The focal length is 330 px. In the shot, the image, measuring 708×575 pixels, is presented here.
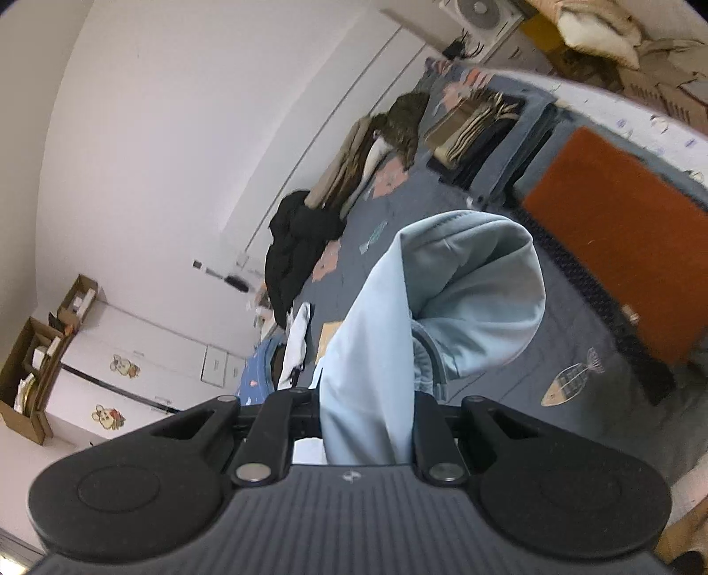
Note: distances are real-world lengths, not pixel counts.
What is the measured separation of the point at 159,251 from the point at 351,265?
1395 mm

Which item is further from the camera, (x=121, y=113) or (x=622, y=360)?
(x=121, y=113)

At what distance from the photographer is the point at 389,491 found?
0.054 m

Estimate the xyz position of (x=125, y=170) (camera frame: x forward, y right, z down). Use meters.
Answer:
(1.569, -1.366, -0.778)

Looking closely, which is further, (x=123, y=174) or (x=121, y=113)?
(x=123, y=174)

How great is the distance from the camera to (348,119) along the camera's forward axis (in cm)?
156.9

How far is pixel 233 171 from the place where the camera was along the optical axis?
172.9 cm

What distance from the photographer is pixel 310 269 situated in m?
1.696

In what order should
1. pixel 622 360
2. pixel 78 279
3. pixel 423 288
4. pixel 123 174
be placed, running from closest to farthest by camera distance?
pixel 423 288, pixel 622 360, pixel 123 174, pixel 78 279

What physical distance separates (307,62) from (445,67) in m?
0.708

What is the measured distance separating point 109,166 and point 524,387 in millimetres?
2273

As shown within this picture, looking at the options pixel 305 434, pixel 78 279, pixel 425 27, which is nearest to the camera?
pixel 305 434

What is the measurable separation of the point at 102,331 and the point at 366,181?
6.602 feet

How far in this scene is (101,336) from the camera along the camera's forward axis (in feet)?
5.975

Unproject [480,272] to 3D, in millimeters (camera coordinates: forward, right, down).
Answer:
(124, 52, -10)

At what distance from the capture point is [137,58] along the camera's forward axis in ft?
3.918

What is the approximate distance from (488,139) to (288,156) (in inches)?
52.58

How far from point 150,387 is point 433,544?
2.299m

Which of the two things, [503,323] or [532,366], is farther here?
[532,366]

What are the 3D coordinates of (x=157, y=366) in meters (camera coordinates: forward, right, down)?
(1.991, -1.336, 0.472)

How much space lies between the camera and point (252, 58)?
4.458ft

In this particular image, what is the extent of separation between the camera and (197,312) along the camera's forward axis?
2228 mm

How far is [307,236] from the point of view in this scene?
5.125ft
